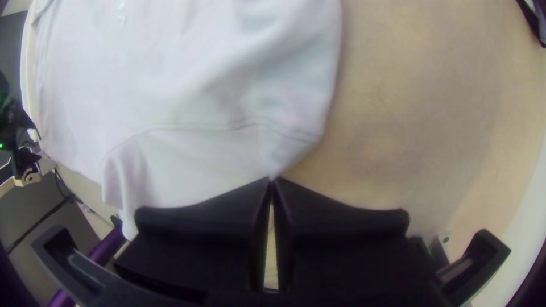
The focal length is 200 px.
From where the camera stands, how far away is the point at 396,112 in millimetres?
92

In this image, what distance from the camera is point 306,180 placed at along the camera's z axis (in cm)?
11.5

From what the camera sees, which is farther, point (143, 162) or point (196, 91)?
point (143, 162)

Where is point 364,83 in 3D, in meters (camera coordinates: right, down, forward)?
(0.047, -0.024, 0.091)

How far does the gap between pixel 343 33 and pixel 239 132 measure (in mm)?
77

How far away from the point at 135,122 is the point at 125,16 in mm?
85

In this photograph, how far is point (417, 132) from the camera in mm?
93

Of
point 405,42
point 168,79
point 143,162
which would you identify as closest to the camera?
point 405,42

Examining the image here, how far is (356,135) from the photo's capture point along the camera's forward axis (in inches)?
3.96

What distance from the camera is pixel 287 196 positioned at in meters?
0.067

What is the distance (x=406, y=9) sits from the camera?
0.071m

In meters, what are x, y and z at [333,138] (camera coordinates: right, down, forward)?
(0.032, 0.004, 0.104)

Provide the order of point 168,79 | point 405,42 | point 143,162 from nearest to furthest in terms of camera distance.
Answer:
point 405,42 → point 168,79 → point 143,162

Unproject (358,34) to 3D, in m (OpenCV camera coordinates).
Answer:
(0.042, -0.048, 0.083)

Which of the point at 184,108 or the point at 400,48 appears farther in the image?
the point at 184,108

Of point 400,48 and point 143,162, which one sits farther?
point 143,162

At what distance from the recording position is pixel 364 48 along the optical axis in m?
0.085

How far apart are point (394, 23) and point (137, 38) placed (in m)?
0.163

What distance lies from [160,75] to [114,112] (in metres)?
0.066

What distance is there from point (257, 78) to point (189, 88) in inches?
1.54

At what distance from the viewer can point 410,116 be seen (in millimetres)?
91

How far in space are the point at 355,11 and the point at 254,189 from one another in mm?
98

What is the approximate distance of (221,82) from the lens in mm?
96
